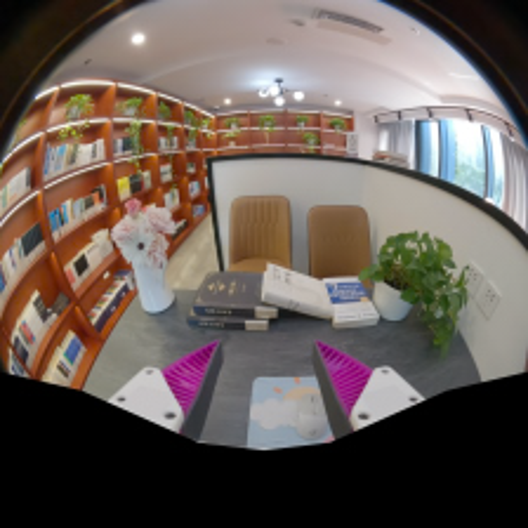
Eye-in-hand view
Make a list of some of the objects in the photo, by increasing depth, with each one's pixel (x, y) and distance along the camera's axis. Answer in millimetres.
1. light blue mouse pad: [284, 411]; 344 mm
2. green potted plant: [411, 267]; 358 mm
3. pink flower: [135, 206]; 424 mm
4. white flower vase: [387, 300]; 510 mm
5. black hardcover book: [196, 321]; 554 mm
6. white book: [281, 286]; 567 mm
7. white book: [352, 305]; 576 mm
8. black hardcover book: [222, 293]; 592 mm
9. white flower vase: [154, 295]; 593 mm
10. brown leather chair: [338, 234]; 1129 mm
11. brown leather chair: [260, 234]; 1392 mm
12. green potted plant: [163, 111]; 1841 mm
13. green potted plant: [338, 123]; 3536 mm
14. green potted plant: [300, 121]; 3662 mm
15. green potted plant: [232, 123]; 3810 mm

